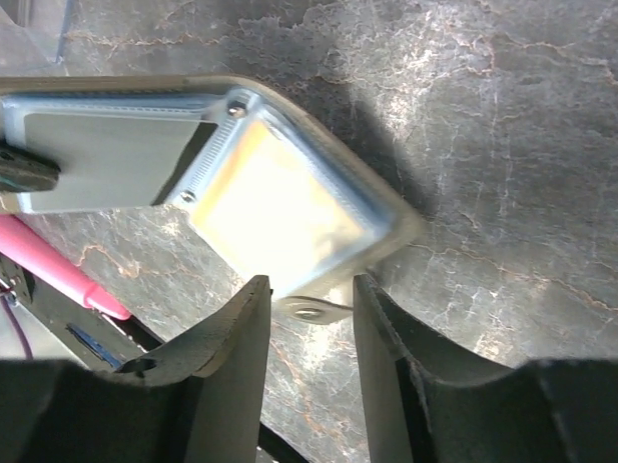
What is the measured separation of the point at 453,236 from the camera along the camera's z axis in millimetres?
154

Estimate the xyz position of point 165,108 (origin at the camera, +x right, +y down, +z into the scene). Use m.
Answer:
(-0.044, -0.038, 0.133)

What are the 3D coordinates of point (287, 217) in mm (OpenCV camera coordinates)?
(-8, -5, 168)

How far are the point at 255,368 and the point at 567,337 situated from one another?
10.7 centimetres

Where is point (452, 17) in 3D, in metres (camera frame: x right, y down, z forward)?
(0.041, -0.062, 0.124)

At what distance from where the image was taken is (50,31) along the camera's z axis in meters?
0.242

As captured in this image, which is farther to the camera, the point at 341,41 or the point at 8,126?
the point at 341,41

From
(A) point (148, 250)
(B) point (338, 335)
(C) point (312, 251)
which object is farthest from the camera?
(A) point (148, 250)

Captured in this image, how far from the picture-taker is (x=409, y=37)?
134 mm

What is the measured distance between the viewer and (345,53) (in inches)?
5.83

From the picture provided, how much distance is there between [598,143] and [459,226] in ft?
0.161

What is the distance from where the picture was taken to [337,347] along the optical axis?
0.218m

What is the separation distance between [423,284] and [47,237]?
350mm

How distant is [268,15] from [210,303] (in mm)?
174

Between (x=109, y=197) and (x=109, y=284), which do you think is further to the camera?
(x=109, y=284)

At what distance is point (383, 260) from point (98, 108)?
11.5cm

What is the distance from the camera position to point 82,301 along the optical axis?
37.0 centimetres

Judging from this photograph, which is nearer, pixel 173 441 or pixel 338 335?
pixel 173 441

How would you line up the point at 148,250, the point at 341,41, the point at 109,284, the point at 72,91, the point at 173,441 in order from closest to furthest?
1. the point at 173,441
2. the point at 72,91
3. the point at 341,41
4. the point at 148,250
5. the point at 109,284

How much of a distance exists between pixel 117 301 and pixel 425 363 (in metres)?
0.339

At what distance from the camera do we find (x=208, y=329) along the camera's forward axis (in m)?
0.095

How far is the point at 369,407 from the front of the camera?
0.362 feet

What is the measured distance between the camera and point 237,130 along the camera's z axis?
0.511 ft
